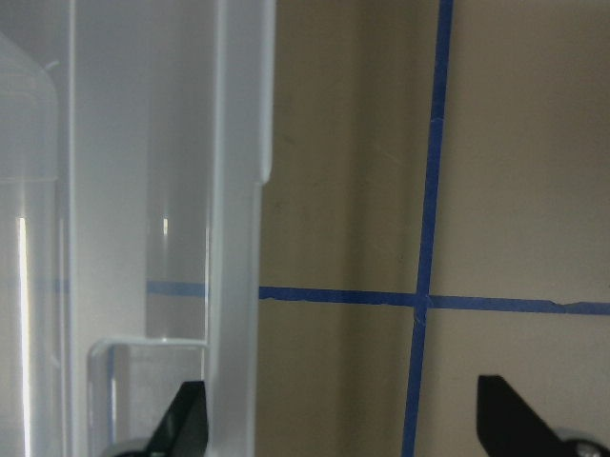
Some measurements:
**Need depth of pixel [200, 166] from the camera. (in centimeters)**
31.8 cm.

**Is pixel [317, 143] more in the foreground than pixel [187, 417]? (Y/N)**
N.

**So how far away from us is pixel [395, 51] in this picture in centimeters?**
31.7 cm.

**what depth is pixel [344, 53] at
(in centimeters)**
31.5 cm.

**depth of pixel [549, 361]
(in centimeters)**
34.6 cm.

**Please tell me the depth of pixel [461, 355] as seen from the camera. (in centimeters)**
34.2 cm.

**how far away is pixel [187, 417] from pixel [200, 166]
(in centimeters)**
22.2 cm.

